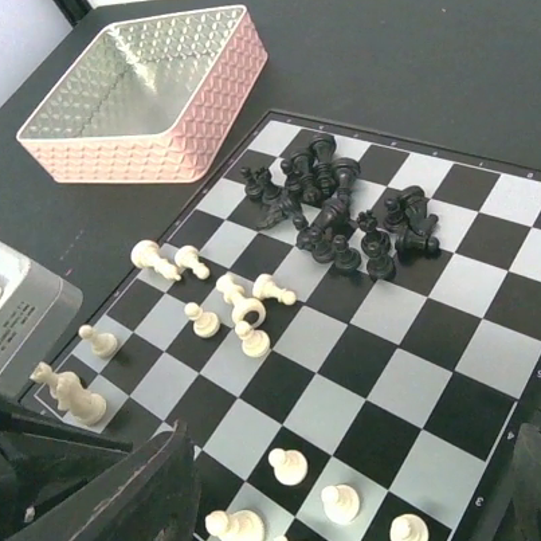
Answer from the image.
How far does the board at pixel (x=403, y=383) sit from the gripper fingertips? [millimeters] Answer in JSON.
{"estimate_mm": 167}

